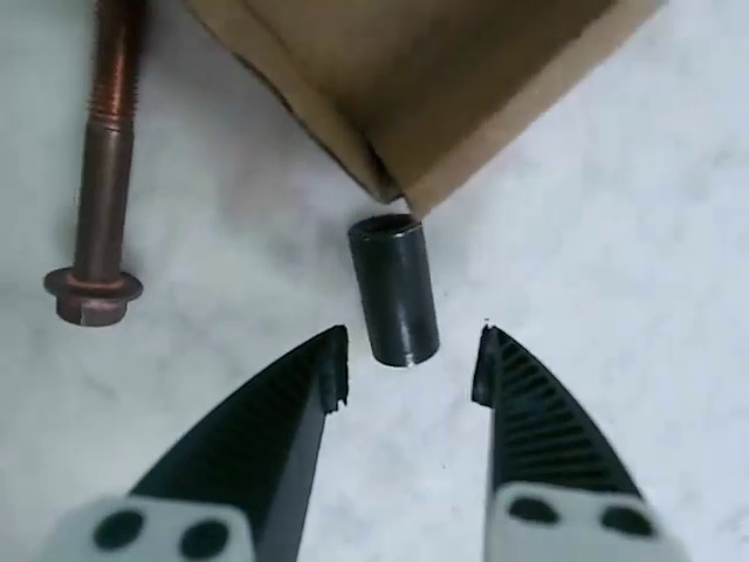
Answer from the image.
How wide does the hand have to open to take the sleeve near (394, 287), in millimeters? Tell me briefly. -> The sleeve near (394, 287) is approximately 19 mm in width.
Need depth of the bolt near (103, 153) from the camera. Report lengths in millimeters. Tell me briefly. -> The bolt near (103, 153) has a depth from the camera of 124 mm.
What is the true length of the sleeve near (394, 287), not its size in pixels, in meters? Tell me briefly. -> Lengthwise, the sleeve near (394, 287) comes in at around 0.04 m.
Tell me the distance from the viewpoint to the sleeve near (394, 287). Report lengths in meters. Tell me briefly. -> The sleeve near (394, 287) has a depth from the camera of 0.13 m.
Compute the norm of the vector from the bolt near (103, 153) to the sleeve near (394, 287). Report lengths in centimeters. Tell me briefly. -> distance from the bolt near (103, 153) to the sleeve near (394, 287) is roughly 8 cm
